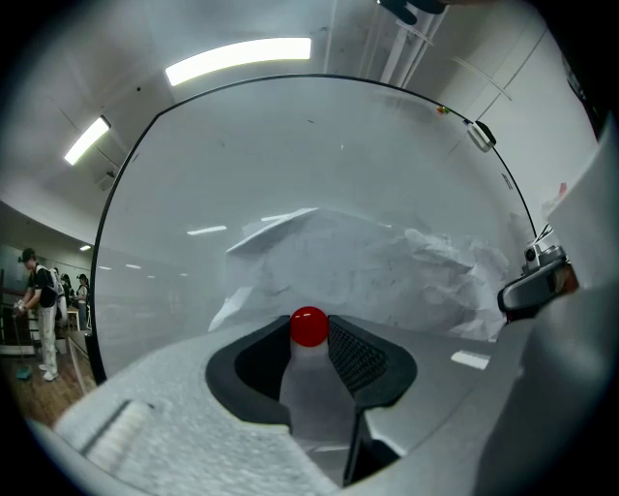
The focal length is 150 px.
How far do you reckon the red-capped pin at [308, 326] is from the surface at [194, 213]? Around 0.167 metres.
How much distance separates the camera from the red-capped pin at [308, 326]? Depth: 0.098 metres.
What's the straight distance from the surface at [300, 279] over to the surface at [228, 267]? Best guess: 0.068 metres.
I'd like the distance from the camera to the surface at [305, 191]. Somewhere near 0.149 metres.
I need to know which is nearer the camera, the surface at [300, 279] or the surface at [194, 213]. That's the surface at [300, 279].
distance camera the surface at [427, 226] 0.144 metres from the camera.
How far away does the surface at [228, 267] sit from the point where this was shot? The surface at [228, 267] sits about 0.125 metres away.
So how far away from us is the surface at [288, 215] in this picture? Approximately 0.131 metres.
